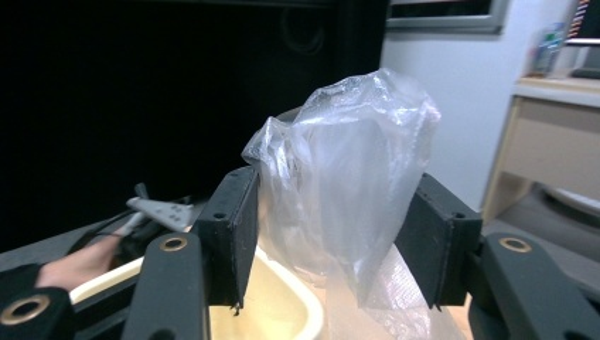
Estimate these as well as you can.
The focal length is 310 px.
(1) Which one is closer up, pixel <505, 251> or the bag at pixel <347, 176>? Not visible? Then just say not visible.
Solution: pixel <505, 251>
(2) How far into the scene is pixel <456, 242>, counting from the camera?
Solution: about 7.1 centimeters
